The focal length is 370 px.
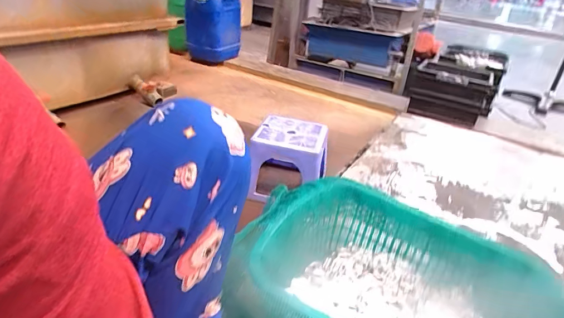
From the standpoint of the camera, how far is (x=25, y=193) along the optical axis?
6.23 inches

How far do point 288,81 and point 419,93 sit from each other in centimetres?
75.4

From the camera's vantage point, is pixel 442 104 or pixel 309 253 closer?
pixel 309 253

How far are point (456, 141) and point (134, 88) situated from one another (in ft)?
4.657

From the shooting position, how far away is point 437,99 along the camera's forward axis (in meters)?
1.886

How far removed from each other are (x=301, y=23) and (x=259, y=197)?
164.7 cm

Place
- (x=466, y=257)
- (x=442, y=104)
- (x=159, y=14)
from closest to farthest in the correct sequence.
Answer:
(x=466, y=257), (x=159, y=14), (x=442, y=104)

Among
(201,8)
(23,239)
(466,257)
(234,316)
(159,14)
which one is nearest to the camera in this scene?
(23,239)

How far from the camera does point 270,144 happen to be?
3.594ft

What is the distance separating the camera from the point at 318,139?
115.4 centimetres

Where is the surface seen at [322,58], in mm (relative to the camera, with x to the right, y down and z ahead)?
(276, -687, 2543)

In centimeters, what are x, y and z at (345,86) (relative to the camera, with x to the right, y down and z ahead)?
(39.5, -44.7, 230.5)

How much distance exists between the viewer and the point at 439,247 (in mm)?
704

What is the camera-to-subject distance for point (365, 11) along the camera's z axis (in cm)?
229.3

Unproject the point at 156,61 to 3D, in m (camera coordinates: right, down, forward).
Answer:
(-0.608, -0.475, 1.809)

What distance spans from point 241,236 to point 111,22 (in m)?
1.319

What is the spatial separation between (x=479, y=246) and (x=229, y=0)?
2041 millimetres

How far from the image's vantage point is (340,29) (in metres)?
2.277

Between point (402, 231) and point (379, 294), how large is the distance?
0.456 feet

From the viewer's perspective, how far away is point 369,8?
7.478 feet

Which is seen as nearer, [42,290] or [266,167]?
[42,290]

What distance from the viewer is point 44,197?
16.7 centimetres
